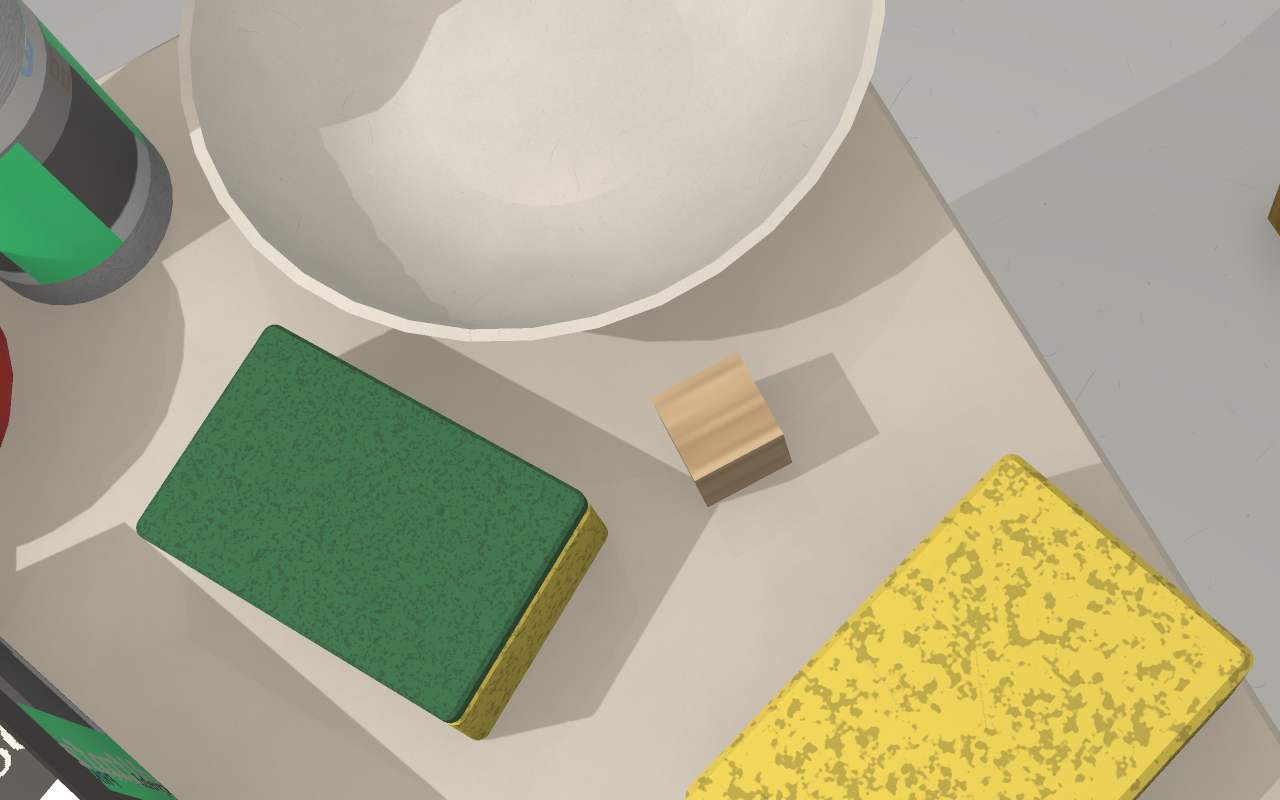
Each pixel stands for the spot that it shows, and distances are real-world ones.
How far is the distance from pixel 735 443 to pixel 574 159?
0.096m

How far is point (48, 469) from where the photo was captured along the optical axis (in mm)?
492

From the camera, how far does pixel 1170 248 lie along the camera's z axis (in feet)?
3.839

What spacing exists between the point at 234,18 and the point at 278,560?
144 mm

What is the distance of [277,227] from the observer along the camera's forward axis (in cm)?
46.4

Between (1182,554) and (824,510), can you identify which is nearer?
(824,510)

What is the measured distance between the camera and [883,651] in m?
0.411

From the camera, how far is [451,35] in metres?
0.508

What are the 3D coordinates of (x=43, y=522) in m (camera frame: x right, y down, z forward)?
(-0.151, 0.031, 0.487)

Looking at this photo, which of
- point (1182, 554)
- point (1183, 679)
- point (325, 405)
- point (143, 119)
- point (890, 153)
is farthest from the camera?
point (1182, 554)

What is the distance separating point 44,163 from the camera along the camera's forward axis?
44.9cm

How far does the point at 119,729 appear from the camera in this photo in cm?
46.6

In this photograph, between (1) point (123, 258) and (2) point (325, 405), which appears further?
(1) point (123, 258)

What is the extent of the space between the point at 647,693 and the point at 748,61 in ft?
0.531

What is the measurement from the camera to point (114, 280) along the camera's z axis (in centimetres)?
50.1

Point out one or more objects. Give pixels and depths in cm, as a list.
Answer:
- block (722, 429): 44.1 cm

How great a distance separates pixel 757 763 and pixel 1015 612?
0.064 metres

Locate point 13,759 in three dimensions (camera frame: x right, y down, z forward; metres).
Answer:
(-0.127, 0.073, 0.391)
